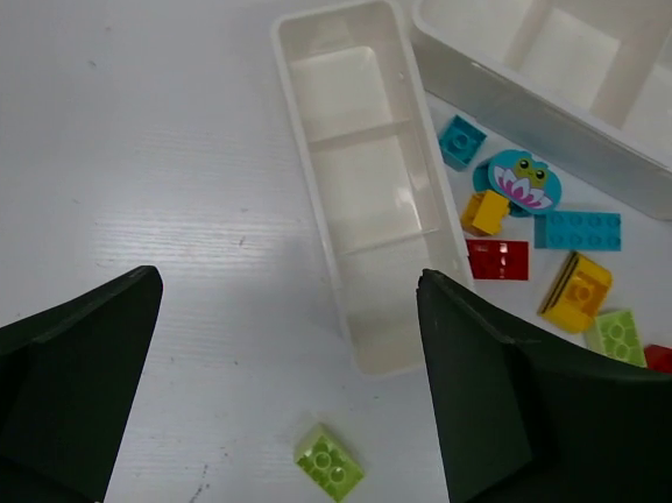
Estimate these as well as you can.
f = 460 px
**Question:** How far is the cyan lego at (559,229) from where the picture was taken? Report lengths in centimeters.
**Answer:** 37.0 centimeters.

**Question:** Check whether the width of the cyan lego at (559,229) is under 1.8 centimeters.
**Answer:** No.

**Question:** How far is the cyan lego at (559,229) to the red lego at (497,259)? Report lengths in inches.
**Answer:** 2.3 inches.

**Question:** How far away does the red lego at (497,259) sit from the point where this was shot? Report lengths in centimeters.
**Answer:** 36.3 centimeters.

